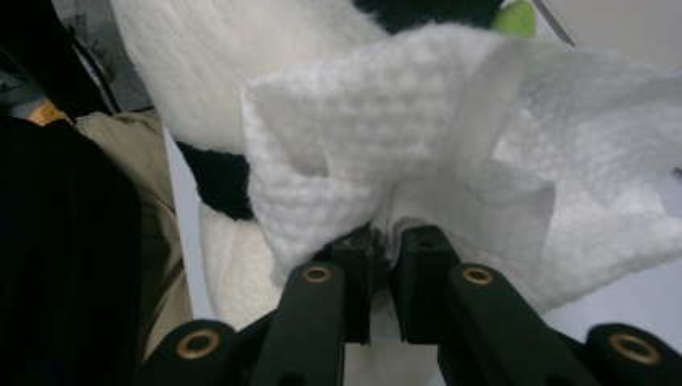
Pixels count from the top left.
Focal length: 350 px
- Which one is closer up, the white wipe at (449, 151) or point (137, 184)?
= white wipe at (449, 151)
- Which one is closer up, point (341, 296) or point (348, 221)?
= point (341, 296)
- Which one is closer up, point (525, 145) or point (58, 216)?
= point (525, 145)
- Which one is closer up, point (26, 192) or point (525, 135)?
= point (525, 135)
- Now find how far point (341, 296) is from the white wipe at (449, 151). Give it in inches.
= 1.9
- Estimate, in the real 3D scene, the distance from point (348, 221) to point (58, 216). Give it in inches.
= 12.4
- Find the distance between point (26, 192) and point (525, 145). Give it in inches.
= 14.2
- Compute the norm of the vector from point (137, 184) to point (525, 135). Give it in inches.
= 15.3
